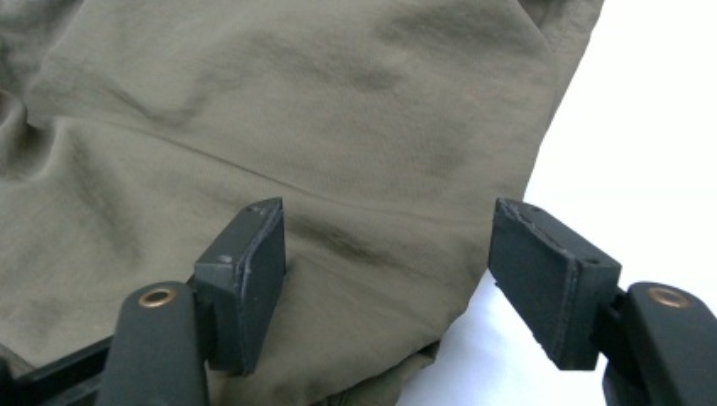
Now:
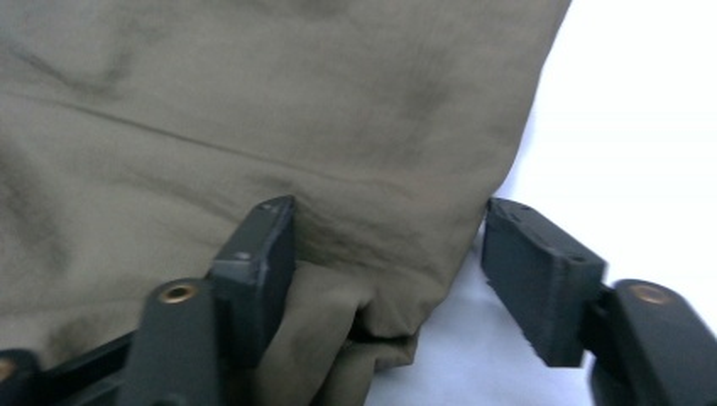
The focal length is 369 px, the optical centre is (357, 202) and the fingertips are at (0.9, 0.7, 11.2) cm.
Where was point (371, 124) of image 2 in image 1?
[402, 176]
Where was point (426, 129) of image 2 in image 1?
[446, 184]
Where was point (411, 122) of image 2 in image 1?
[435, 178]
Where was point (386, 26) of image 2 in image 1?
[422, 103]
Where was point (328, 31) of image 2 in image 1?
[375, 101]
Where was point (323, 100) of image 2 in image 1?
[366, 153]
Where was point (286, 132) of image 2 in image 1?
[333, 175]
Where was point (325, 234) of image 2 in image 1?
[360, 255]
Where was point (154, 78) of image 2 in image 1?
[223, 119]
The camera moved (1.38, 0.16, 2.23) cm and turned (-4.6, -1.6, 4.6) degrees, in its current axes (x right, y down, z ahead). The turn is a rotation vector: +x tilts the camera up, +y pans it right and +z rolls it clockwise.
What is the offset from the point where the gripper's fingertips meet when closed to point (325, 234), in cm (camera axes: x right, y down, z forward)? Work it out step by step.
Same point in image 1: (360, 255)
Lens distortion: small
Corrected for the turn = (360, 255) rotated by (4.6, 1.6, -4.6) degrees = (373, 224)
Parallax in x = 373 - 325 = 48 px
Pixels from centre = 373 - 357 = 16 px
Depth = (focal length * move right - pixels from centre * move ahead) / parallax = (369 * 1.38 - 16 * 2.23) / 48 = (509.22 - 35.68) / 48 = 473.54 / 48 = 9.9 cm
Right of the camera = (x - centre x) * depth / focal length = (325 - 357) * 9.9 / 369 = -0.9 cm
Down from the camera = (y - centre y) * depth / focal length = (234 - 202) * 9.9 / 369 = 0.9 cm
Offset = (right, down, depth) - fingertips = (-0.9, 0.9, 9.9) - (0.9, 0.7, 11.2) = (-1.8, 0.2, -1.3) cm
Between the fingers? yes
